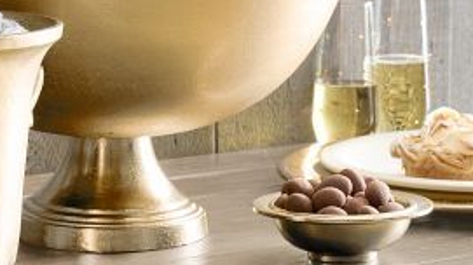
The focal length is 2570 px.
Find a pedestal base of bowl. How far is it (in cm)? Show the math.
Position in the image: (110, 203)
Edges: (25, 201), (203, 210)
Span in pixels = sqrt((203 - 25)^2 + (210 - 201)^2) = 178 px
Real span: about 14.8 cm
Depth = focal length * real span / span in pixels = 2570 * 14.8 / 178 = 213.7 cm
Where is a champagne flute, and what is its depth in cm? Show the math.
Position in the image: (344, 75)
Edges: (335, 140), (351, 0)
Span in pixels = sqrt((351 - 335)^2 + (140 - 0)^2) = 141 px
Real span: about 14.0 cm
Depth = focal length * real span / span in pixels = 2570 * 14.0 / 141 = 255.2 cm
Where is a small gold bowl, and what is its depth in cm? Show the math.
Position in the image: (344, 229)
Edges: (255, 211), (433, 208)
Span in pixels = sqrt((433 - 255)^2 + (211 - 208)^2) = 178 px
Real span: about 14.2 cm
Depth = focal length * real span / span in pixels = 2570 * 14.2 / 178 = 205.0 cm
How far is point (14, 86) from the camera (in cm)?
188.9
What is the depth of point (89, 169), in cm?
214.3
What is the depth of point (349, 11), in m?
2.612
